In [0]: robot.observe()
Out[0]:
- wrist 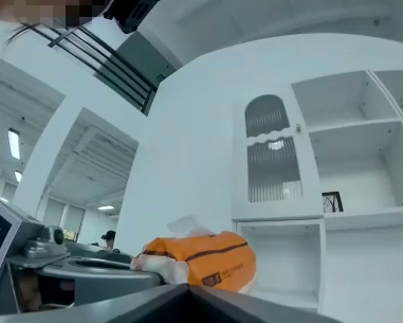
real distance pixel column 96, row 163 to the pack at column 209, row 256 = 10 feet.
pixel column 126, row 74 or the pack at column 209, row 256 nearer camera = The pack at column 209, row 256.
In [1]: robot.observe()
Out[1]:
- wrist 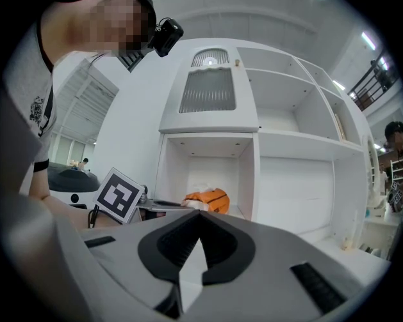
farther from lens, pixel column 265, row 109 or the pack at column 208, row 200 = Pixel column 265, row 109.
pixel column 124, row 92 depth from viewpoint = 3 feet.
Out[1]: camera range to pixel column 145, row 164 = 2 feet.
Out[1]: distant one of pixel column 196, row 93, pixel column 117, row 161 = Pixel column 117, row 161.
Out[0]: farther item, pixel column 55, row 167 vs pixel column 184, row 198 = Pixel column 55, row 167.
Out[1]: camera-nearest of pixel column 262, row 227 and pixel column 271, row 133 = Pixel column 262, row 227.
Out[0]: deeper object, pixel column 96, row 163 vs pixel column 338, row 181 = Pixel column 96, row 163.
